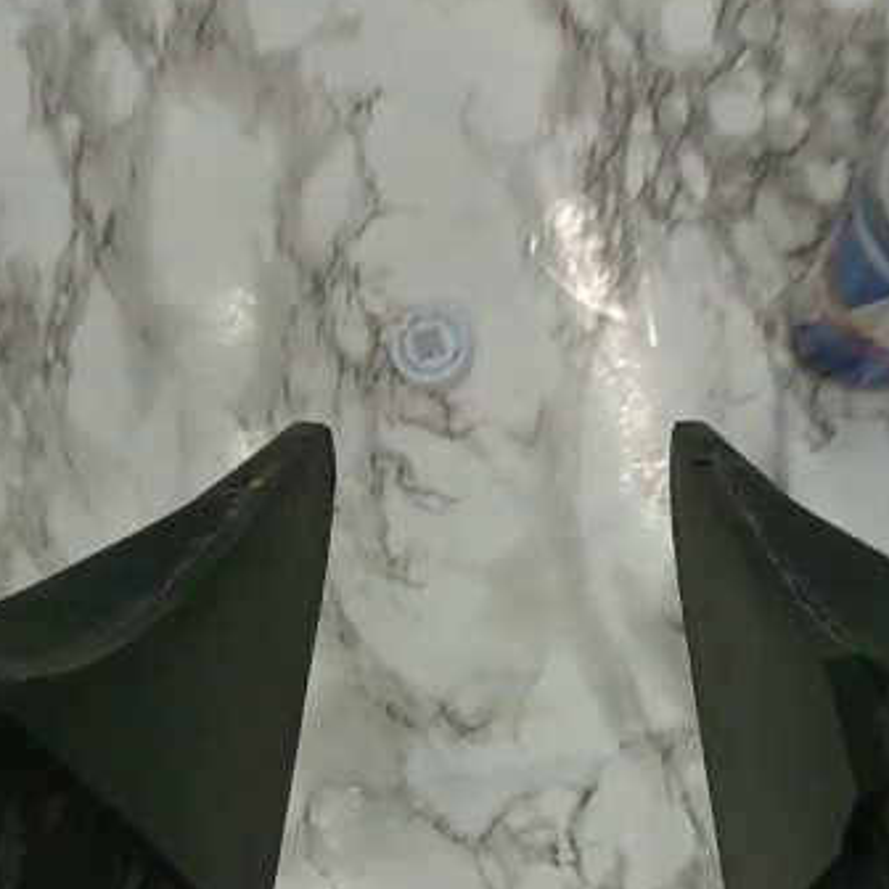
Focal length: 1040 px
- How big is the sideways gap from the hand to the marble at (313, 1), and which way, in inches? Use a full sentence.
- Taken left-right from the claw, the marble at (313, 1) is located 3.5 inches to the left.
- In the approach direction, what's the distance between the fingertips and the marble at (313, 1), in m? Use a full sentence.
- In the pointing direction, the distance still to close between the jaws and the marble at (313, 1) is 0.307 meters.
